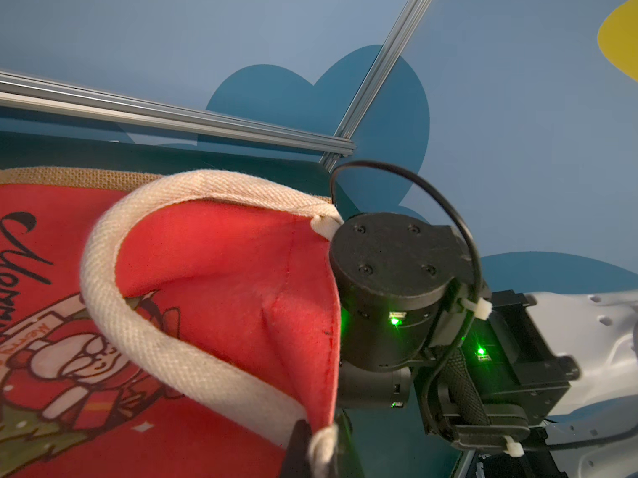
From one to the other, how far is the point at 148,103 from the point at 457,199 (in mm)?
637

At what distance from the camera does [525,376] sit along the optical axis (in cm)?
16.7

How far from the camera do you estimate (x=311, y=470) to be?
2.69 inches

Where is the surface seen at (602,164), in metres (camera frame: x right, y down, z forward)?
(0.495, -0.120, 0.507)

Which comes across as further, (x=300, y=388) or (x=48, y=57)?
(x=48, y=57)

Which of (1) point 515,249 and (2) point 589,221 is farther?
(1) point 515,249

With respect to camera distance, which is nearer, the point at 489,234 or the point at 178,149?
the point at 178,149

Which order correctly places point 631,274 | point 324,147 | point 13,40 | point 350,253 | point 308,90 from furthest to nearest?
point 324,147 → point 308,90 → point 631,274 → point 13,40 → point 350,253

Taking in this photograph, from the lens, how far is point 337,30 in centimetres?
61.6

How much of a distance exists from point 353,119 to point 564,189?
1.607 ft

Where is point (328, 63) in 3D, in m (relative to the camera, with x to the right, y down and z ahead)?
(0.020, -0.361, 0.656)

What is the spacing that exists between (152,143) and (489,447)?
0.620 meters

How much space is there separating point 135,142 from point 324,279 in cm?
53.1

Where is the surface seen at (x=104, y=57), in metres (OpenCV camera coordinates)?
(-0.314, -0.247, 0.432)

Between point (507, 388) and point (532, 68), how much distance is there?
62.2 centimetres

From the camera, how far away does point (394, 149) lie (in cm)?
73.7

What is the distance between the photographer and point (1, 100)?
358 millimetres

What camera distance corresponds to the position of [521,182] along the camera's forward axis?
1.901 feet

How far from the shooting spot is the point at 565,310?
0.193 metres

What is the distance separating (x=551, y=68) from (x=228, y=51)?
587 millimetres

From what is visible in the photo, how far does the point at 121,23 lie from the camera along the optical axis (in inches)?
16.58

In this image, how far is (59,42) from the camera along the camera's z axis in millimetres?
395

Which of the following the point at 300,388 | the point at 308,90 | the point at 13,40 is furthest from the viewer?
the point at 308,90
